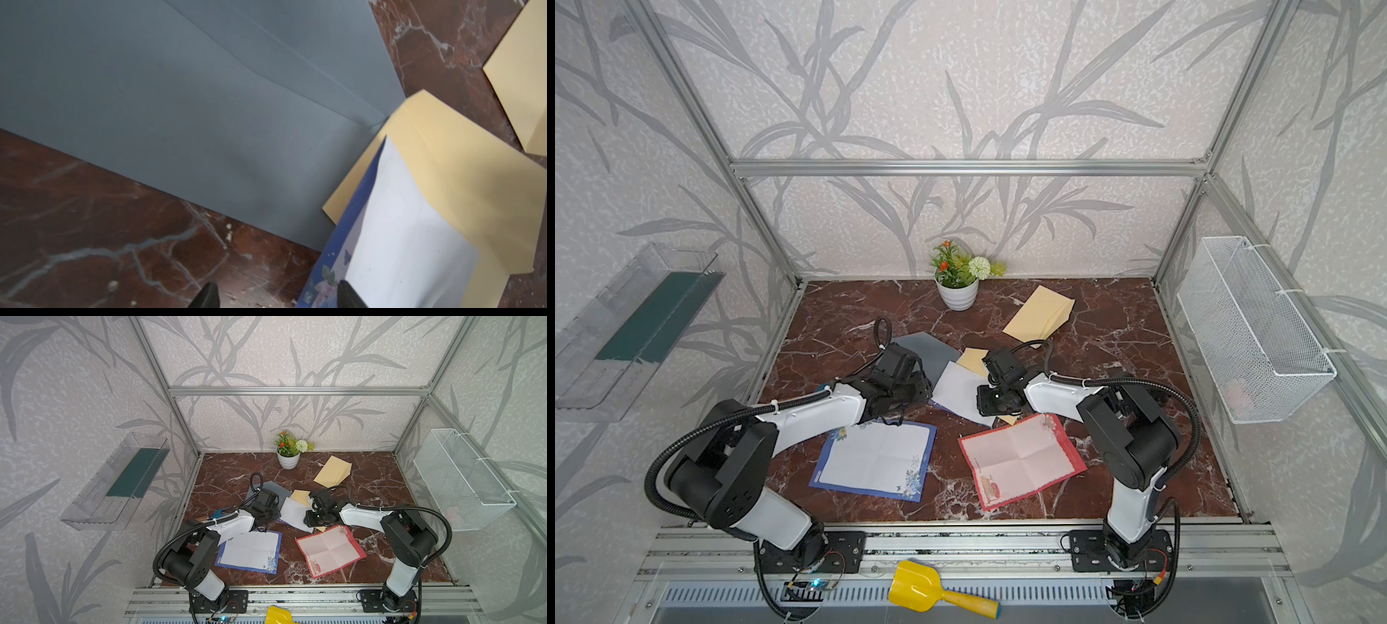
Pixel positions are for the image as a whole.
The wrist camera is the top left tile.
Query: Looking at this frame, how far are the fingertips from the grey paper envelope near 173,99? Give it in centimeters. Reply in plain English.
Result: That's about 10.6 cm.
